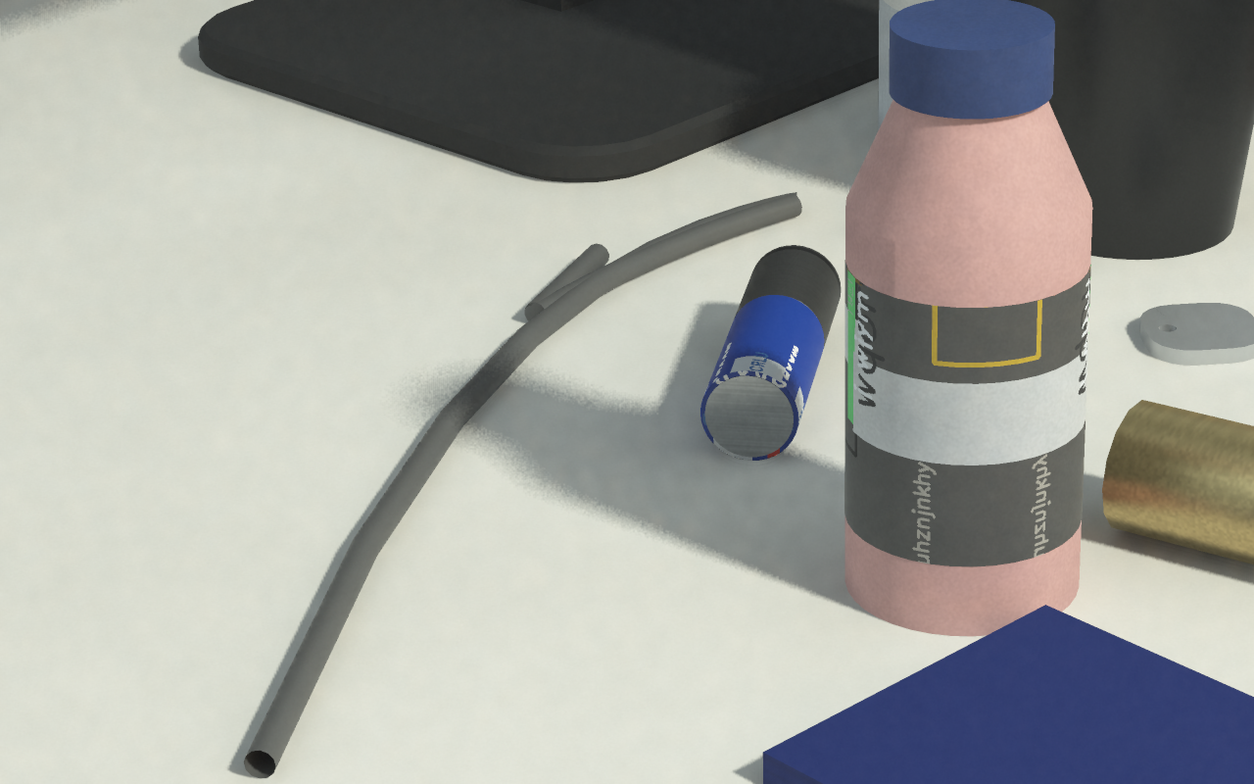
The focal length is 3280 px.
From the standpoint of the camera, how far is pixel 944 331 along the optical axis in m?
0.597

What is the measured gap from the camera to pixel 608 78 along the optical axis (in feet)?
2.906

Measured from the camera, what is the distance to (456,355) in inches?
29.44

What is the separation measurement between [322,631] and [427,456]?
77 mm

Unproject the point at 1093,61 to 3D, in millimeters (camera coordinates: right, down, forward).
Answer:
(109, -77, 763)

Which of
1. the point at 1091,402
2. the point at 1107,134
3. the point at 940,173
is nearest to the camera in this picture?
the point at 940,173

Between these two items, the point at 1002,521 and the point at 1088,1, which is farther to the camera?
the point at 1088,1

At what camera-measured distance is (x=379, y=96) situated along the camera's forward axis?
34.62 inches

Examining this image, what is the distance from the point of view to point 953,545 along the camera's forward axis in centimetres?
61.5

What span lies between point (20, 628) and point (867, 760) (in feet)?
0.569

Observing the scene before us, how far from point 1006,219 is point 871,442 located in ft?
0.176

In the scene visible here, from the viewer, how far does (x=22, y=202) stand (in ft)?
2.762

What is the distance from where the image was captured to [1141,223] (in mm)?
782

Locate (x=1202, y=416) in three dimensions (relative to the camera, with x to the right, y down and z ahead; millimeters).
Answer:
(114, 5, 647)

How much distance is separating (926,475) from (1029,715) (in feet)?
0.173

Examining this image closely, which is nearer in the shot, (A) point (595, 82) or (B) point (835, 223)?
(B) point (835, 223)

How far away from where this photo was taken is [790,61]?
89.5 centimetres

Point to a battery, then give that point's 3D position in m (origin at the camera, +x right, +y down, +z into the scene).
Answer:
[771,354], at (0.031, -0.008, 0.694)

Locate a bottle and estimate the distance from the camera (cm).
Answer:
(966, 329), 59.6 cm
